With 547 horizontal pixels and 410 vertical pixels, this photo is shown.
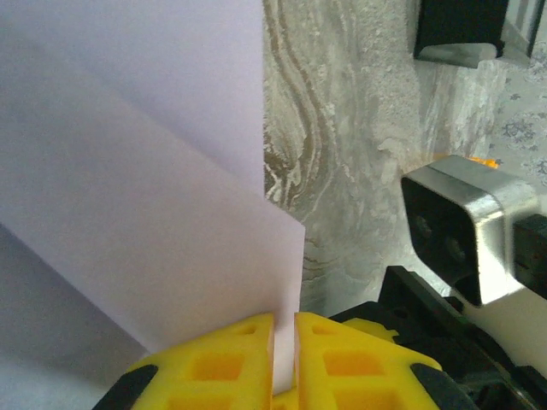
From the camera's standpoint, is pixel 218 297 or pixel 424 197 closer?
pixel 218 297

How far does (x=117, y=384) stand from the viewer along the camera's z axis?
58mm

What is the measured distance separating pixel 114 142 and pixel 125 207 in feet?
0.04

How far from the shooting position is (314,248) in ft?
0.48

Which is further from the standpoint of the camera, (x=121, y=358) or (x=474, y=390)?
(x=474, y=390)

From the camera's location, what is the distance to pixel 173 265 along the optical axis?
0.263 feet

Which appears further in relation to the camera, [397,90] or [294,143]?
[397,90]

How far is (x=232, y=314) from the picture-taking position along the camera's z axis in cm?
9.2

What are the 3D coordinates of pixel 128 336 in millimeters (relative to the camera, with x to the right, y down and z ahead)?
(-36, 32, 81)

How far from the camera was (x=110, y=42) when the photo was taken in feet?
0.20

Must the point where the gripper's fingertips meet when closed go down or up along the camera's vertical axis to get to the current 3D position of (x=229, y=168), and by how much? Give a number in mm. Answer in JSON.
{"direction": "up", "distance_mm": 45}

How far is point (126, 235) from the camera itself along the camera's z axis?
0.234 feet

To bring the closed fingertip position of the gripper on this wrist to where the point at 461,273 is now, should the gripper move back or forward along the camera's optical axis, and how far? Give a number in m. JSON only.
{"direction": "forward", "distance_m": 0.028}

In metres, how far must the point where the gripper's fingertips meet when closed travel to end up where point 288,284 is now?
0.02

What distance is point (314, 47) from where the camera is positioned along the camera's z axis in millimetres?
113

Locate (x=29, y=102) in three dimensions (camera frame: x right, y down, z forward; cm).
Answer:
(-4.0, -1.7, 5.4)

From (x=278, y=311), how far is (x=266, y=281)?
0.040 feet

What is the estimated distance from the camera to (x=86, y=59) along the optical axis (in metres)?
0.06

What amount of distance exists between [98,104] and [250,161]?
4.4cm

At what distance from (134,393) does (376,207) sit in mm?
165

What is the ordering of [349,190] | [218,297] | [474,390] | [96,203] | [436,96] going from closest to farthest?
[96,203], [218,297], [474,390], [349,190], [436,96]

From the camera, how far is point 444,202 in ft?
0.38

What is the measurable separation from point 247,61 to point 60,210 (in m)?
0.06

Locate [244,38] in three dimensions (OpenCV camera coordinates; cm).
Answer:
(-0.8, -4.2, 8.4)

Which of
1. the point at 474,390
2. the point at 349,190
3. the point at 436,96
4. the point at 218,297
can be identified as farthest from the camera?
the point at 436,96

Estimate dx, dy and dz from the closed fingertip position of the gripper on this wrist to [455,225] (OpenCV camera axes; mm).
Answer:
(59, -28, 20)
